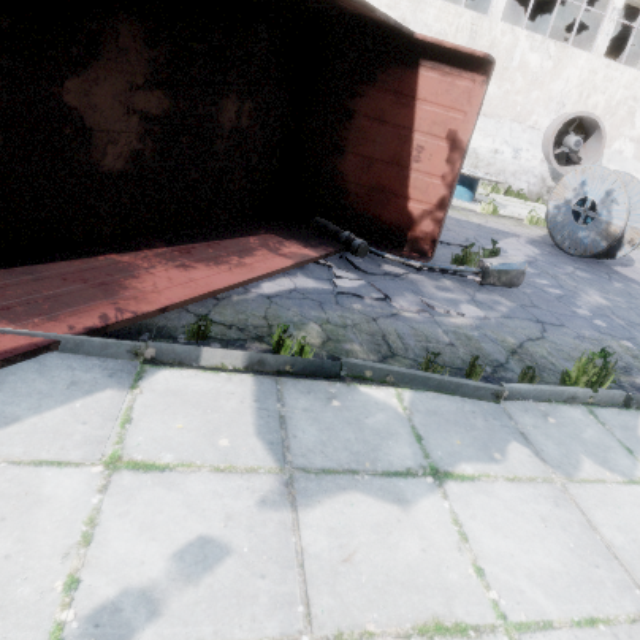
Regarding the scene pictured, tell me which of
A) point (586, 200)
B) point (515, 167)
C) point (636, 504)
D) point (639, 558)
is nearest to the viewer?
point (639, 558)

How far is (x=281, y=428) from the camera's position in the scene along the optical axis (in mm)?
3643

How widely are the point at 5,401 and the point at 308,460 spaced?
183 centimetres

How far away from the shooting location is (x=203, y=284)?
16.6 feet

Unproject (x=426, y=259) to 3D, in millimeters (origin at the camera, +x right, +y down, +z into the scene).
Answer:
(1653, -953, 7589)

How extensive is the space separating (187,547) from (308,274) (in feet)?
12.9

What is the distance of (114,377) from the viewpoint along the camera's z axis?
12.1 feet

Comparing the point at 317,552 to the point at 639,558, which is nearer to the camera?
the point at 317,552

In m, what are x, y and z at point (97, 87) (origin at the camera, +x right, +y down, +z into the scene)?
(-1.99, -2.10, 4.54)

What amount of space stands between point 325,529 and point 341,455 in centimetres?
61

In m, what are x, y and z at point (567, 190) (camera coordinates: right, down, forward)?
(5.73, -2.97, 10.87)

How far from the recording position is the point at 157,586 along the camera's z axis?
2.53 metres

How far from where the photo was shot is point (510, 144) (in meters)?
16.3

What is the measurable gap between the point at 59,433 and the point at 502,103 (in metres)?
16.6

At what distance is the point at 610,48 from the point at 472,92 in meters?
35.8

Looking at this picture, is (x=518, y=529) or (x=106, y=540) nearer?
(x=106, y=540)

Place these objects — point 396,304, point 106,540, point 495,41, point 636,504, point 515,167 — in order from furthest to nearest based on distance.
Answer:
1. point 515,167
2. point 495,41
3. point 396,304
4. point 636,504
5. point 106,540

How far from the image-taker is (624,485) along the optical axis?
3.87m

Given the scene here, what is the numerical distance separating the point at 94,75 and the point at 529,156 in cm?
1580

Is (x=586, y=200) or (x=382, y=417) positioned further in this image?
(x=586, y=200)

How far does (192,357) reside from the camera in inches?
159

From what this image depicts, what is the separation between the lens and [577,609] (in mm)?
2838

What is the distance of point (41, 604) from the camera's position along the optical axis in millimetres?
2387
